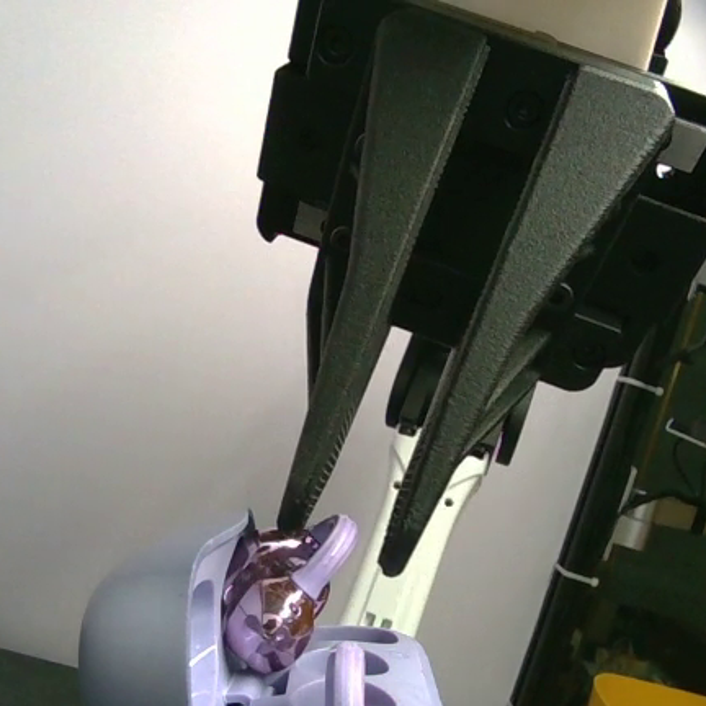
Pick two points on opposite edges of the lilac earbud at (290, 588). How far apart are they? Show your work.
Real span ≈ 1.5 cm
Edges: (233, 561), (323, 604)
Apparent span = √((323 - 233)² + (604 - 561)²) = 100 px
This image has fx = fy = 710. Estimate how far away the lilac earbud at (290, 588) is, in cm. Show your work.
Distance = focal length × real span / apparent span = 710 × 1.5 / 100 = 10.7 cm
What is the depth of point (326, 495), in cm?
72.1
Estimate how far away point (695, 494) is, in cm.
74.1
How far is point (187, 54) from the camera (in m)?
0.657
